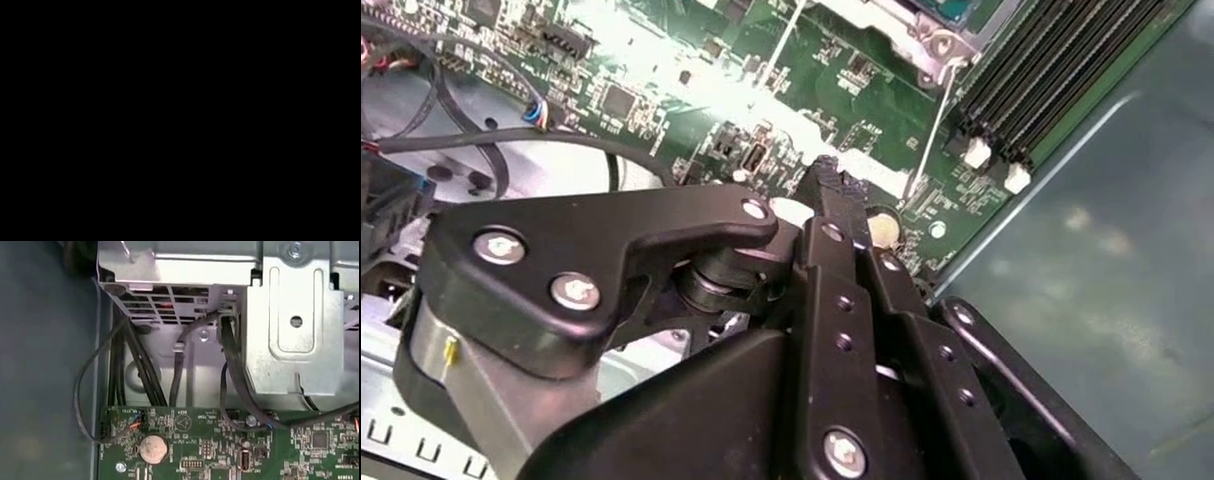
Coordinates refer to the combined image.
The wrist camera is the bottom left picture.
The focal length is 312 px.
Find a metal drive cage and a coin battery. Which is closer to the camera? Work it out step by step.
Metal drive cage: pixel (296, 315), depth ≈ 15.0 cm
Coin battery: pixel (153, 448), depth ≈ 22.0 cm
Compare the depths: 15.0 < 22.0
Closer: metal drive cage
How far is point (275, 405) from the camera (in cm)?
24.0
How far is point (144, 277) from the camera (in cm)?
15.1
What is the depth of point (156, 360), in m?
0.245
